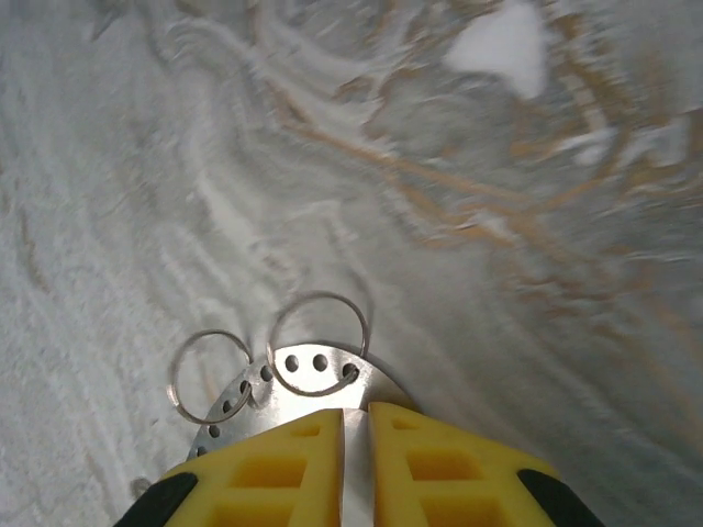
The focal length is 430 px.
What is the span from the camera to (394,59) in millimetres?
99

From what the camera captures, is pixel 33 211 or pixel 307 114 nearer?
pixel 307 114

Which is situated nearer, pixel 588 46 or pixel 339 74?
pixel 588 46

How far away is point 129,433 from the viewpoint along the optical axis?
5.18 inches

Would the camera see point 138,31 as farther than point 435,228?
Yes

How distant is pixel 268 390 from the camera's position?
111 millimetres

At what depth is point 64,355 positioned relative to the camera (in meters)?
0.15

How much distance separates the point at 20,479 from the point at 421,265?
167 mm

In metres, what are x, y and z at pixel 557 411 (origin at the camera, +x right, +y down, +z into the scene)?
(0.040, 0.029, 0.083)

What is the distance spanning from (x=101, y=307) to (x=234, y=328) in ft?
0.18

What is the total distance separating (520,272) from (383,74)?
0.06m

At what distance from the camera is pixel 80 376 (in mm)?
142

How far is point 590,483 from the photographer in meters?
0.08

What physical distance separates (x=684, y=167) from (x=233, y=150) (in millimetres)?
102

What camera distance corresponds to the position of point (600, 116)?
0.266 ft

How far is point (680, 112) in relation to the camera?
0.249 ft

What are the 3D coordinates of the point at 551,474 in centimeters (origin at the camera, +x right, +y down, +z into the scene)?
(2.9, 3.1, 6.3)
